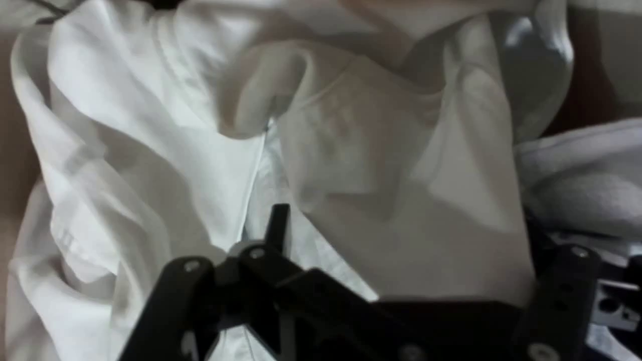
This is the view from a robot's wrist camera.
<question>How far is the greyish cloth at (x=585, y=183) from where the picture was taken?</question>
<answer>4.9 inches</answer>
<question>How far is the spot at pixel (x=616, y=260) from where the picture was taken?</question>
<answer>4.9 inches</answer>
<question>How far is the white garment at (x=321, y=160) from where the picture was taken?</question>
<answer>5.6 inches</answer>
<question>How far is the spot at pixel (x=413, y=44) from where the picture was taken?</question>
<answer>6.0 inches</answer>
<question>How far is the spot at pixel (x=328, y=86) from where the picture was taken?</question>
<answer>5.8 inches</answer>
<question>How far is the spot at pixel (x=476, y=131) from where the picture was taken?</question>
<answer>5.1 inches</answer>
